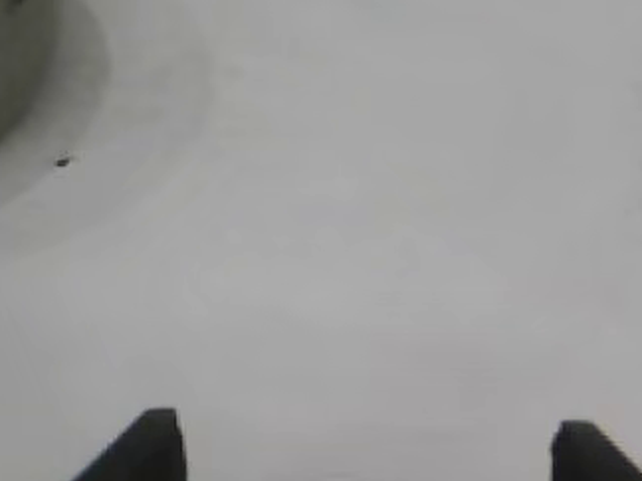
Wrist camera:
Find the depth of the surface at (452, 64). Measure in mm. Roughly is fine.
460

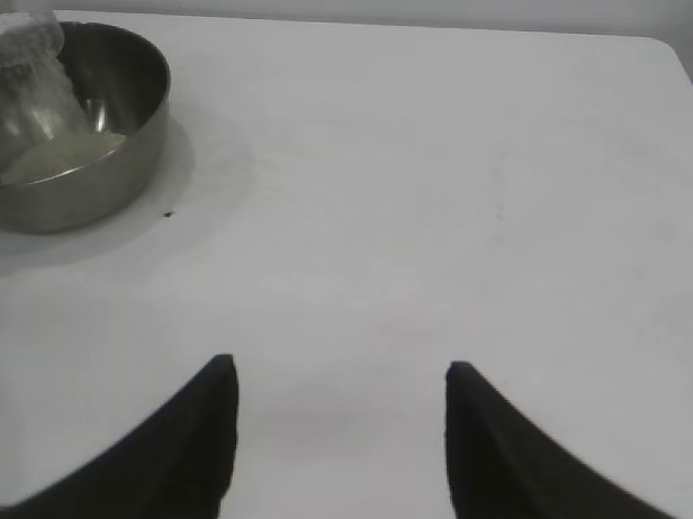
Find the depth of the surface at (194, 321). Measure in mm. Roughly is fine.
373

